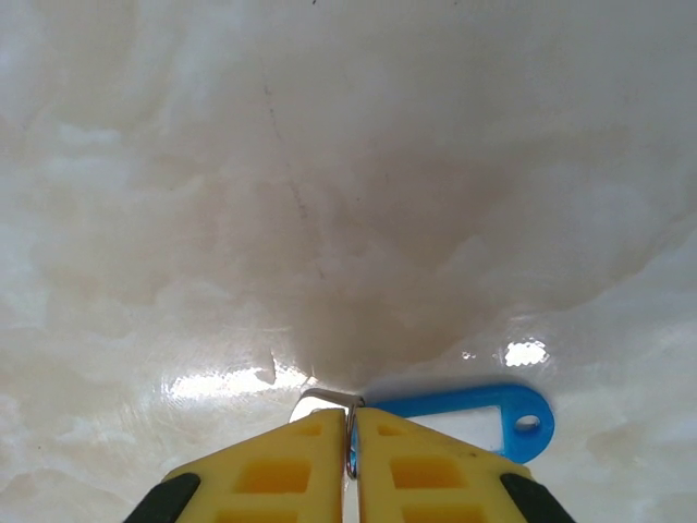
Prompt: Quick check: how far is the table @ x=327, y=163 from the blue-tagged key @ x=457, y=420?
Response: 67 millimetres.

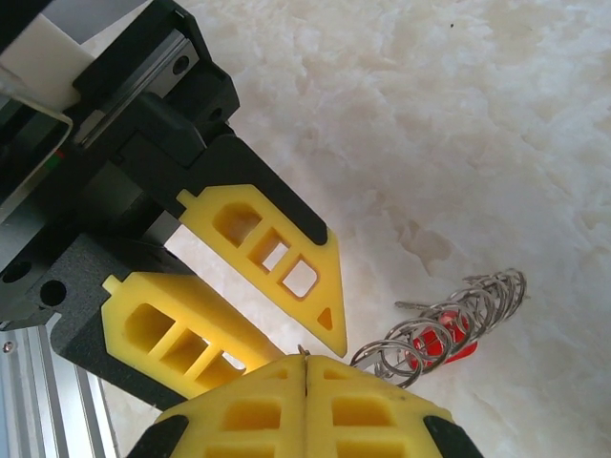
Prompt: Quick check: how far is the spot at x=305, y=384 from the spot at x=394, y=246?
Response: 222 millimetres.

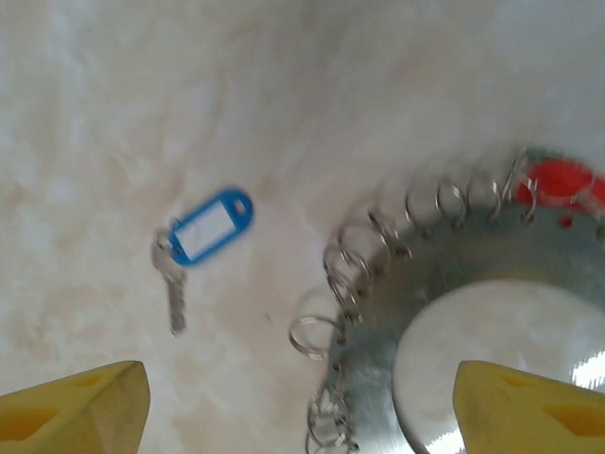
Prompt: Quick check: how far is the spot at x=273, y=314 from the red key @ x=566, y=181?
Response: 125 millimetres.

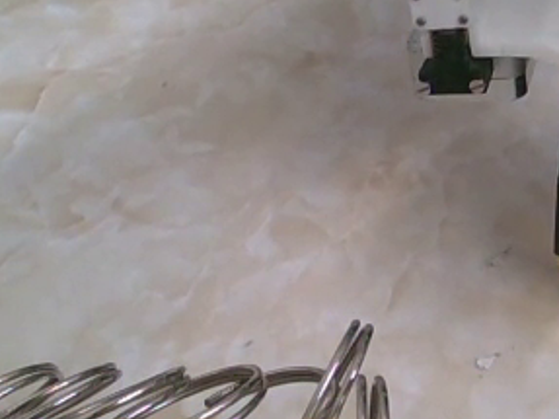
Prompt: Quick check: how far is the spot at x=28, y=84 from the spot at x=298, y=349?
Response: 201 millimetres.

